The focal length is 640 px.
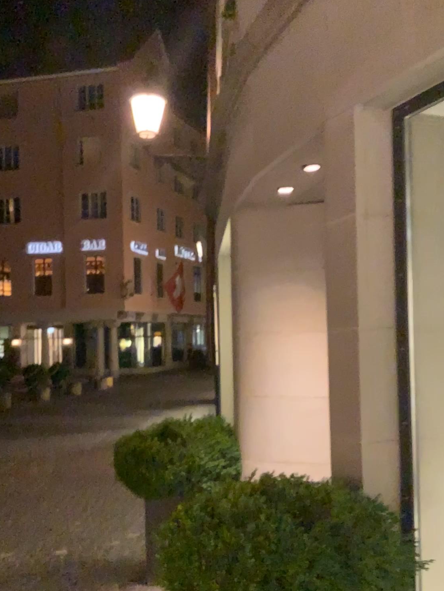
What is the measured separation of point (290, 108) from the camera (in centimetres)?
319

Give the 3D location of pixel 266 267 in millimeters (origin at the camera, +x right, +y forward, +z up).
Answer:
(315, 4602, 198)

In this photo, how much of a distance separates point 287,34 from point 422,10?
106cm

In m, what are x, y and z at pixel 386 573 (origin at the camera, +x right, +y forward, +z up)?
(0.55, 2.15, -0.93)

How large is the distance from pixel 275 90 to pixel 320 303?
5.47 feet

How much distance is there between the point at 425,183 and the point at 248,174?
127cm

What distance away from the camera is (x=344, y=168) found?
2.71 m

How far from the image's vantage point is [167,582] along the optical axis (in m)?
2.13

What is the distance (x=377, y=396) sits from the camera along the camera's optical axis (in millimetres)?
2643

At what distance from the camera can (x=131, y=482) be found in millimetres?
4543

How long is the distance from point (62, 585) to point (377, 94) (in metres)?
3.81

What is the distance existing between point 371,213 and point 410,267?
0.29 meters

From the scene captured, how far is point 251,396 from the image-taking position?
4569 millimetres

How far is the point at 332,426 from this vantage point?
2.59 meters

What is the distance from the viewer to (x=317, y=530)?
2115mm

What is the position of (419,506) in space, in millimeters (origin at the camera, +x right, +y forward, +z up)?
(843, 2744, -906)

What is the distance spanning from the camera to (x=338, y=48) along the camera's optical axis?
8.93 feet

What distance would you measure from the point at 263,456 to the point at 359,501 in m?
2.26
